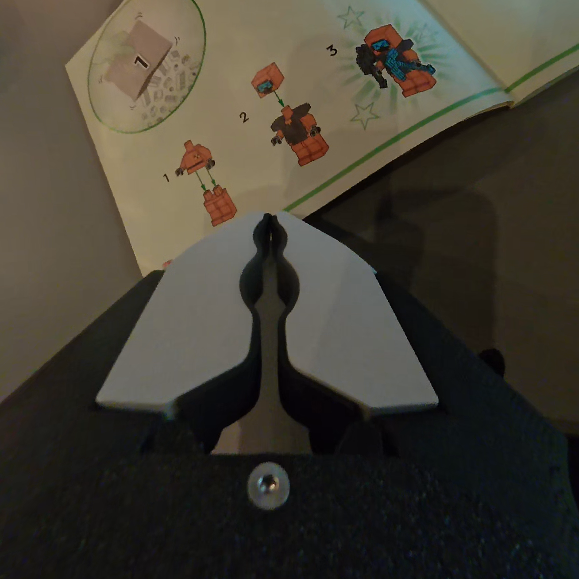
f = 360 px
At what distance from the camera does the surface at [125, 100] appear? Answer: Approximately 0.187 m.
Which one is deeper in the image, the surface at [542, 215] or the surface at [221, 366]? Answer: The farther one is the surface at [542, 215].
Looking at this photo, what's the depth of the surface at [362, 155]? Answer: Depth: 0.145 m.
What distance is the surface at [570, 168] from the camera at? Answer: 0.149 m from the camera.
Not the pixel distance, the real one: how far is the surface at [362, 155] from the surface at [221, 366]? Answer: Roughly 0.111 m.
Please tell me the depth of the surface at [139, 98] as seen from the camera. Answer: I'd say 0.184 m.
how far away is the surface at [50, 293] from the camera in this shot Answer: 0.190 m or so.
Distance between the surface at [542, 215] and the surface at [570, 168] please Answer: The distance is about 0.023 m.
